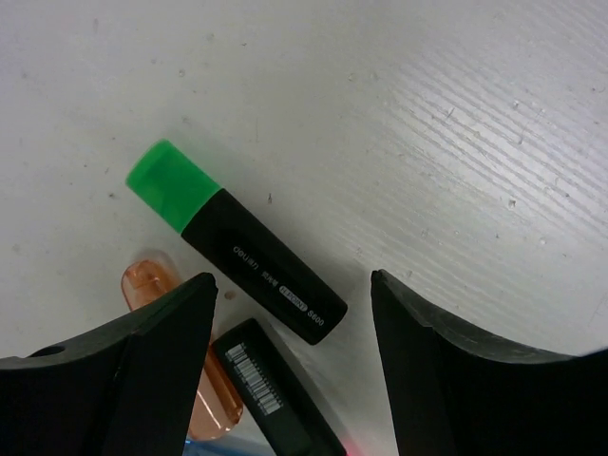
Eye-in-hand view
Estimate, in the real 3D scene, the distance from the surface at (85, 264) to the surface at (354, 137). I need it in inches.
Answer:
About 5.3 inches.
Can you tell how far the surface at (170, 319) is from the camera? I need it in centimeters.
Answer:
About 10.0 centimeters.
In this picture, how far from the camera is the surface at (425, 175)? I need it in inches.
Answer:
About 6.0 inches.
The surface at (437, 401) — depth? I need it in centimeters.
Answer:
About 7.4 centimeters.
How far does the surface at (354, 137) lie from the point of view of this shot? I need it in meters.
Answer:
About 0.154 meters.
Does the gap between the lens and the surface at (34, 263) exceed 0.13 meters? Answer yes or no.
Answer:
Yes.
